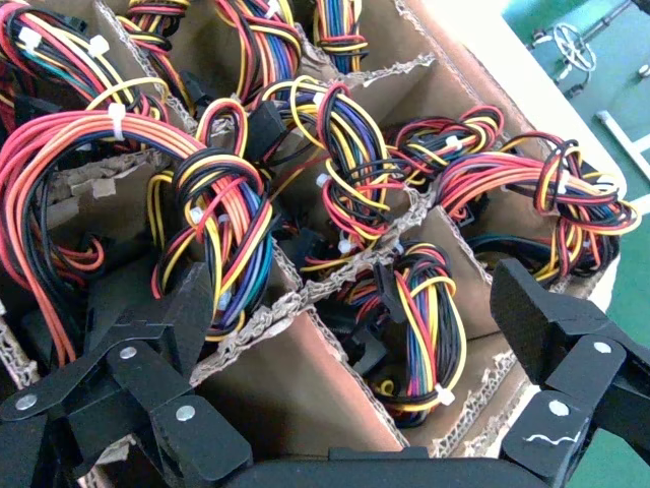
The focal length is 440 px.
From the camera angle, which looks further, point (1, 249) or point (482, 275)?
point (482, 275)

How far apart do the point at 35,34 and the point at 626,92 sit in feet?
11.104

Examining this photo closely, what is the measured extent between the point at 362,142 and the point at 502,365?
0.401ft

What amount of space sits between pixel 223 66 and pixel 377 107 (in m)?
0.103

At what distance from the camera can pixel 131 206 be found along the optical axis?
18.3 cm

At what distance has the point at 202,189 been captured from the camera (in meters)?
0.141

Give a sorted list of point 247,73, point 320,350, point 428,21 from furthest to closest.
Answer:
point 428,21 → point 247,73 → point 320,350

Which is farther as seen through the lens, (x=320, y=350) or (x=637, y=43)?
(x=637, y=43)

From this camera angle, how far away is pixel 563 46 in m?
2.353

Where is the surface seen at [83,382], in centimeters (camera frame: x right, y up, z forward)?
(-5.4, -3.1, 9.8)

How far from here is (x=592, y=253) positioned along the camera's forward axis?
23.1 cm

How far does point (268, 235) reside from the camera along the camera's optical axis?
5.93 inches

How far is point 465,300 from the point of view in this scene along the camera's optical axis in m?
0.244

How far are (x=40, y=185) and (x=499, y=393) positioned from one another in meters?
0.197

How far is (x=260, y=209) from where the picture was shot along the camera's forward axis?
0.481 ft

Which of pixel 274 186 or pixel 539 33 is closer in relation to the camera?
pixel 274 186

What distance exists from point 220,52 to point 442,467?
0.261 metres

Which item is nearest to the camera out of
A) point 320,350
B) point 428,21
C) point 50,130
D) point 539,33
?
point 50,130

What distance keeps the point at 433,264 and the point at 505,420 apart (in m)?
0.070

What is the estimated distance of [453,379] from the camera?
173 mm

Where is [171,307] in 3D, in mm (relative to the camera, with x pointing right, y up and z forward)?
(-43, -18, 123)

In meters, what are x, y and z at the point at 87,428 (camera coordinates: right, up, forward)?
(-0.052, -0.040, 0.095)

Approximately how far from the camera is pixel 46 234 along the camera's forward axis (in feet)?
0.480
